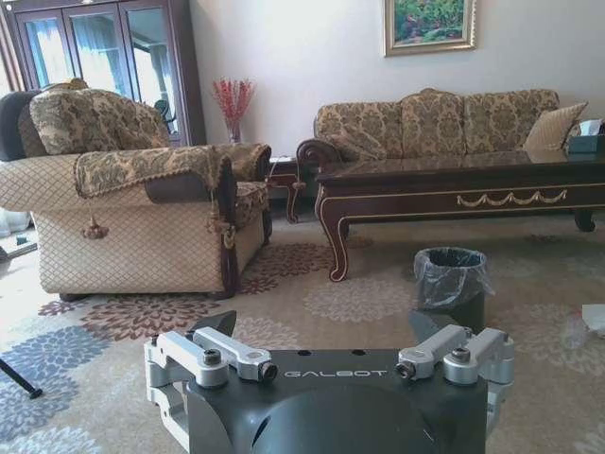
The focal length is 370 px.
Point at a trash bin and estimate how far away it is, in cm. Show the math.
Location: (452, 278)
Endpoints: (415, 275), (484, 294)
Size in pixels = √((484 - 415)² + (294 - 275)²) = 72 px
True size ≈ 21.6 cm
Depth = focal length · true size / size in pixels = 370 · 21.6 / 72 = 111.0 cm
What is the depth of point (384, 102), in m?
3.274
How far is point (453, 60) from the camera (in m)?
3.355
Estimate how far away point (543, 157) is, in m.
1.738
